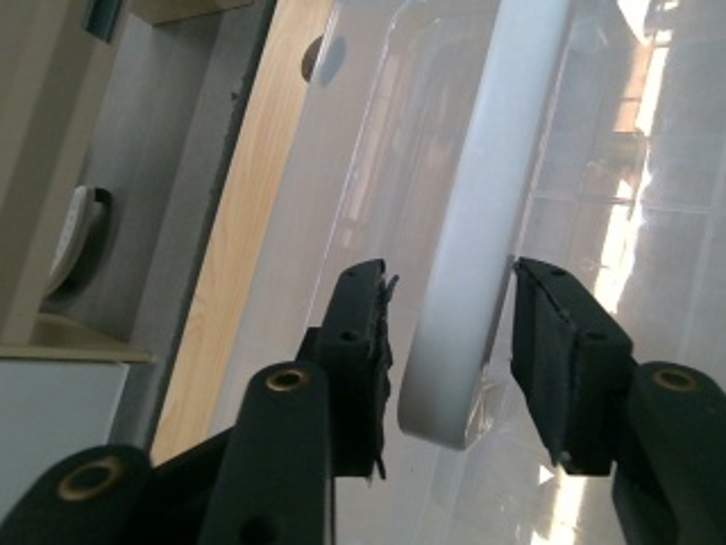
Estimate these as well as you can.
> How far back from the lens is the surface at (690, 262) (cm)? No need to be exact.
25
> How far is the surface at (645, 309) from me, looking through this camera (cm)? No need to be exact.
26
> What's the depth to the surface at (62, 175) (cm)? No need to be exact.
124
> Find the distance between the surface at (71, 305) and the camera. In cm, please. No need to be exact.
179
